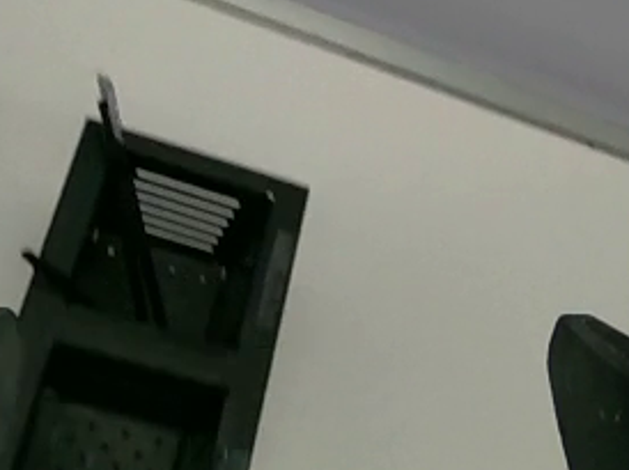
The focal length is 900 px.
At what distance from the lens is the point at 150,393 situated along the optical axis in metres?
0.395

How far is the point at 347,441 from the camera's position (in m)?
0.515

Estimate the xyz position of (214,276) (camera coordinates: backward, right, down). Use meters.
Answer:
(-0.496, -0.055, 0.023)

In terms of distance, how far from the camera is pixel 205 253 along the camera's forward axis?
0.483 m

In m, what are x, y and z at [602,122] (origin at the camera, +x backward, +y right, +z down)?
(-0.663, 0.214, -0.084)

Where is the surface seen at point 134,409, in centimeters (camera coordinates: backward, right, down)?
(-45.5, -9.1, 8.8)

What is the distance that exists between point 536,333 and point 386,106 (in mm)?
179

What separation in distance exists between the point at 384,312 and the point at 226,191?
0.566ft

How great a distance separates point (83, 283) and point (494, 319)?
0.878 feet

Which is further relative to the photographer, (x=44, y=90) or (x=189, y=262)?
(x=44, y=90)

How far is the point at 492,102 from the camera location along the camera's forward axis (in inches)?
25.16

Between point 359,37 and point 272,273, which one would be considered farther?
point 359,37

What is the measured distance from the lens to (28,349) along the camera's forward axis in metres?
0.355

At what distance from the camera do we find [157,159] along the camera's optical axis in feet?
1.316

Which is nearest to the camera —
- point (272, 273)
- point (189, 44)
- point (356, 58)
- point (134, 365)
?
point (134, 365)

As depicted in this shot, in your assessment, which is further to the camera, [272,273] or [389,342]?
[389,342]

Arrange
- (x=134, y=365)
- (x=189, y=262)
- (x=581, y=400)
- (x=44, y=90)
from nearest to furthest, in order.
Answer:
(x=581, y=400) → (x=134, y=365) → (x=189, y=262) → (x=44, y=90)

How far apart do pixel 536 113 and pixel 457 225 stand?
0.122 meters

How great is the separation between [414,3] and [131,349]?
0.349 m

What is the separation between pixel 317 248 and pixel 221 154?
0.083 metres

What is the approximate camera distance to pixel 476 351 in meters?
0.559

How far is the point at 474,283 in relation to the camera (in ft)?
1.889

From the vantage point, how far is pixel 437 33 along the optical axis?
633mm
